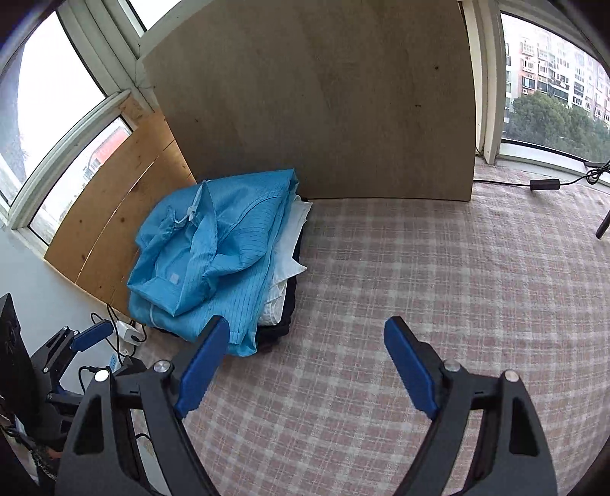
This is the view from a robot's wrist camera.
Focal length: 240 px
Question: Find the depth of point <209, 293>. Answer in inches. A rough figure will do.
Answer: Somewhere near 10 in.

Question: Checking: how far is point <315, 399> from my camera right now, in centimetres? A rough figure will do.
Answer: Estimated at 22 cm.

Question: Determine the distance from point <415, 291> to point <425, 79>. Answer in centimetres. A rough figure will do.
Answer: It comes to 27 cm.

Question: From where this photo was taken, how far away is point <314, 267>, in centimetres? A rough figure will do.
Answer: 32 cm from the camera.

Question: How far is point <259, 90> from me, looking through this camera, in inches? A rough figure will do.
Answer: Approximately 11 in.

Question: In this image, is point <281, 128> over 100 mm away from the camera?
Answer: Yep

